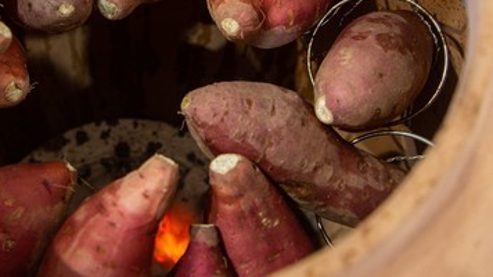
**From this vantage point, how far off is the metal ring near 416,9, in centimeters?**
80.1

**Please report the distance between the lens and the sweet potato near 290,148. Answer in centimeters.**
72.9

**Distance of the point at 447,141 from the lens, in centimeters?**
55.7

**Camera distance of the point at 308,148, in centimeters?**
73.2

